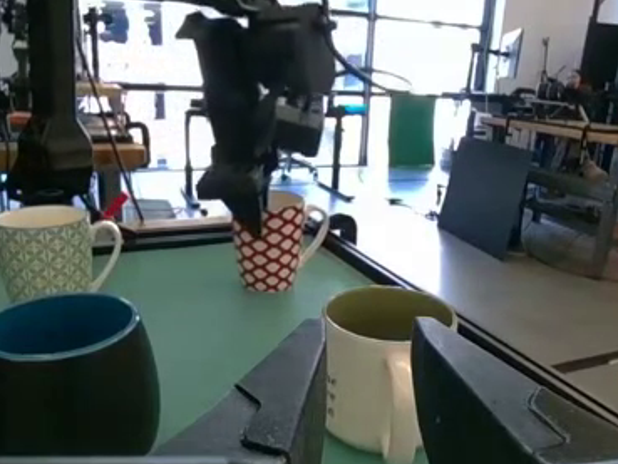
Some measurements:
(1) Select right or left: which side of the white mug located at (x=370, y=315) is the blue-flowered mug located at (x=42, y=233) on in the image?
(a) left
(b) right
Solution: (a) left
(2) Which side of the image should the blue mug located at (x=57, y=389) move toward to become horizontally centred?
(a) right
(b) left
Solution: (a) right
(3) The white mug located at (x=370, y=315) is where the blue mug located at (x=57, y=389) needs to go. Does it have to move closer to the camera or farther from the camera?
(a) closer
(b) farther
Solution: (b) farther
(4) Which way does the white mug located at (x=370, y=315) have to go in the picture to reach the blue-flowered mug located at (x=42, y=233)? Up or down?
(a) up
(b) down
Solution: (a) up
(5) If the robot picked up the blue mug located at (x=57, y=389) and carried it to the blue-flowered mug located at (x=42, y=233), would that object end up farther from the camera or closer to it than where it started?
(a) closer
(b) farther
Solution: (b) farther
